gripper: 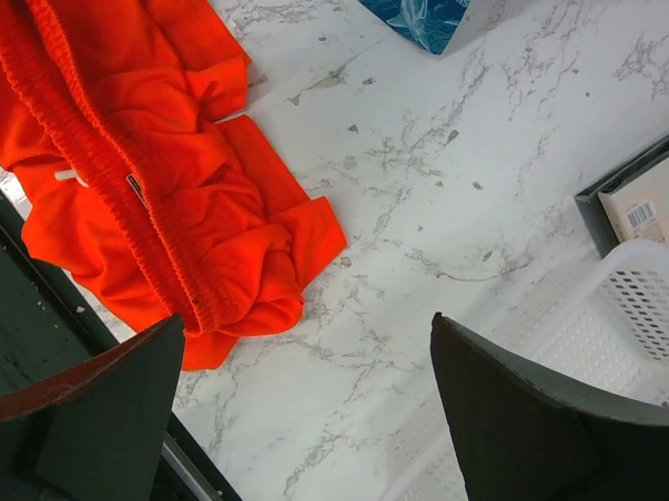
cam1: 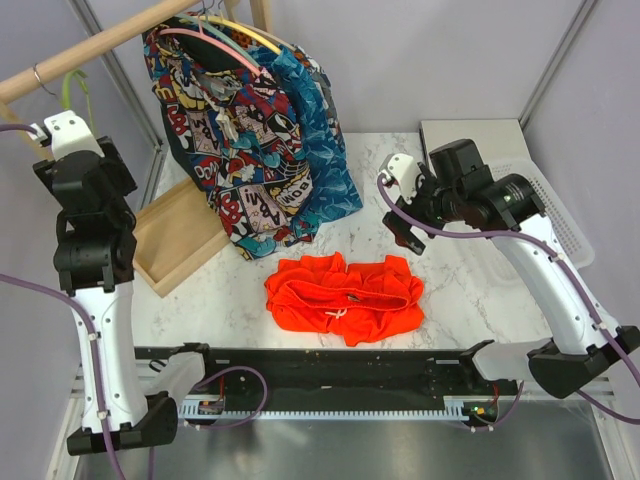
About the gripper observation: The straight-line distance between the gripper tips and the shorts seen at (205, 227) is 10 in.
